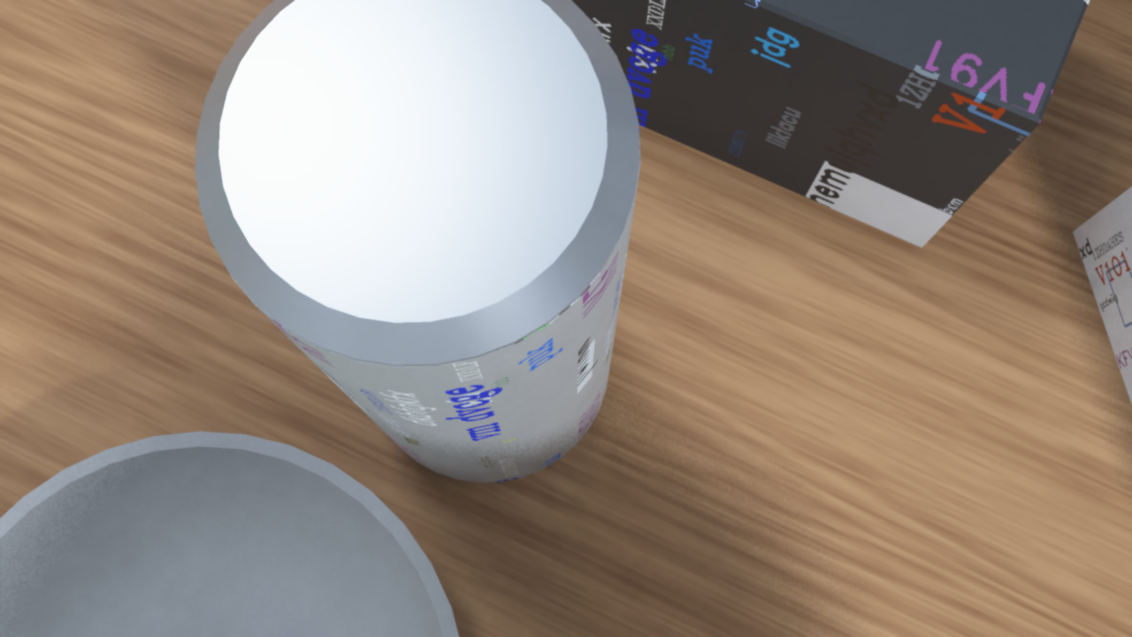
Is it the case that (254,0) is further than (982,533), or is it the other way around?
(254,0)

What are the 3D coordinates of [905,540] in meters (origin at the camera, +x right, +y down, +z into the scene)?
(0.073, 0.048, 0.262)

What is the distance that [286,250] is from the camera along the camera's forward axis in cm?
13.8

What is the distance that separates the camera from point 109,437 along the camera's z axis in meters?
0.268

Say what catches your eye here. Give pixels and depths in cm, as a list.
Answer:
- can (432,212): 13.9 cm

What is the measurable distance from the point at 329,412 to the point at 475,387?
0.396ft

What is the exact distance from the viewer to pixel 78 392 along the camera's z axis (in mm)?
270

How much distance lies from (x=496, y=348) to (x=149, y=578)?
150mm

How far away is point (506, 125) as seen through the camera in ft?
0.463

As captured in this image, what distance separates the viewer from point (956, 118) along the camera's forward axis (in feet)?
0.713

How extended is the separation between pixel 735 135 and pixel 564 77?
0.129 m

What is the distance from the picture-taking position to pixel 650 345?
0.893ft

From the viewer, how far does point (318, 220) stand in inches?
5.46

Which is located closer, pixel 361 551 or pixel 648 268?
pixel 361 551

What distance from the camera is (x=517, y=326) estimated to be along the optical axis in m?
0.138

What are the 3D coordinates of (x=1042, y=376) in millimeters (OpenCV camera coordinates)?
(106, 13, 270)

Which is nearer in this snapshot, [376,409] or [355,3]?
[355,3]
